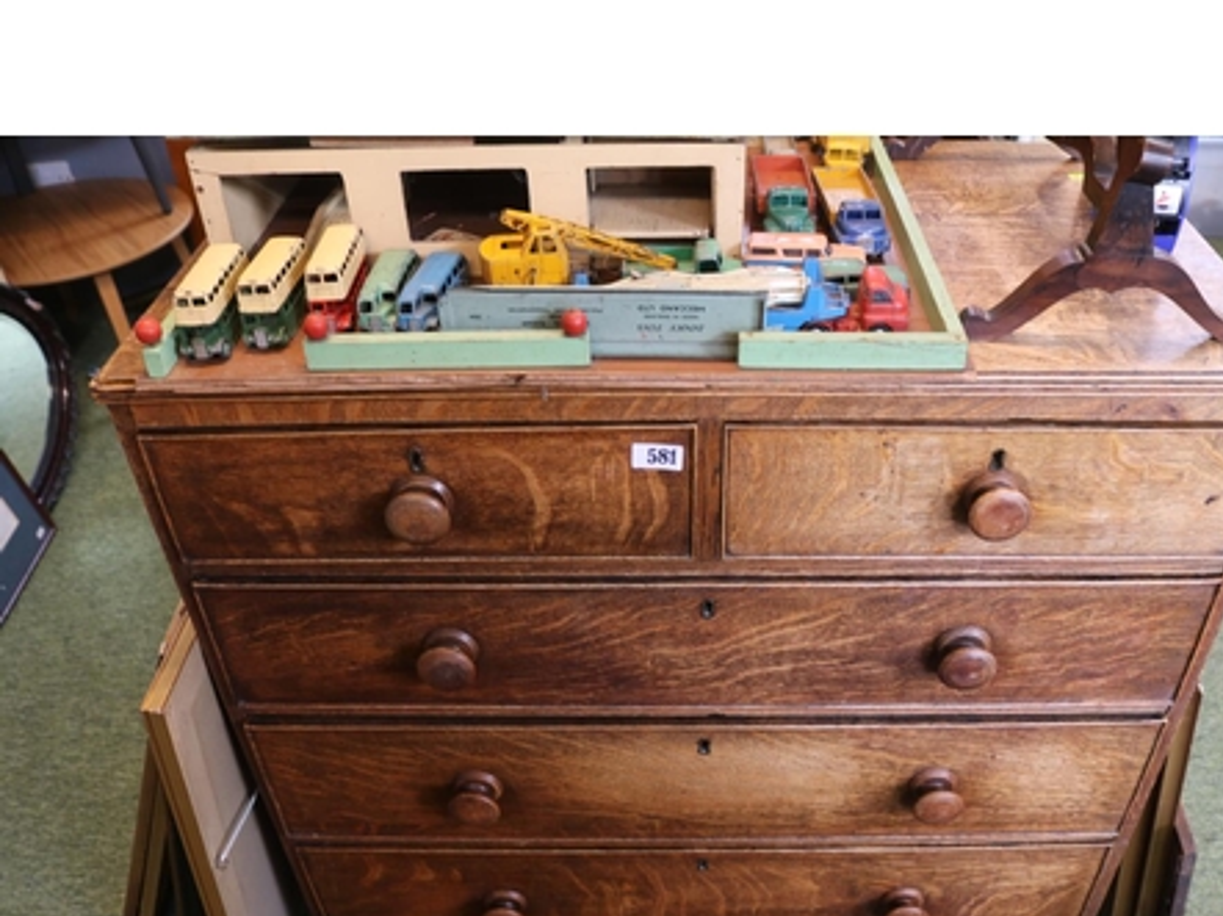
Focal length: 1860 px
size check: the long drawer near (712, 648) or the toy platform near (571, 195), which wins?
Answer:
long drawer
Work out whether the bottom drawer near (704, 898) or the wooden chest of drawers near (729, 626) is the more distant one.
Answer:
bottom drawer
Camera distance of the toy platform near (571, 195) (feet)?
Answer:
5.8
